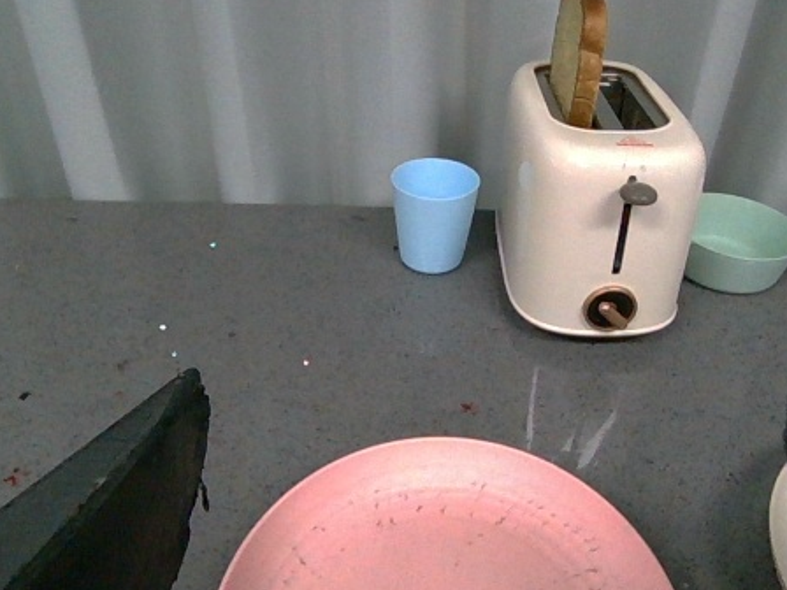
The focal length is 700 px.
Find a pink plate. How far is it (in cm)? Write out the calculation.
Position in the image: (422, 546)
Edge pixels: (239, 548), (649, 548)
Apparent span = 649 - 239 = 410 px
Real span ≈ 21.4 cm
Distance from the camera = focal length · real span / apparent span = 700 · 21.4 / 410 = 36.5 cm
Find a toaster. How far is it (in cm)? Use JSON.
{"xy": [598, 208], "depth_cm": 48.2}
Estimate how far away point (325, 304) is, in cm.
58.8
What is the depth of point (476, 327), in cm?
56.6
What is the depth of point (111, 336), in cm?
54.4
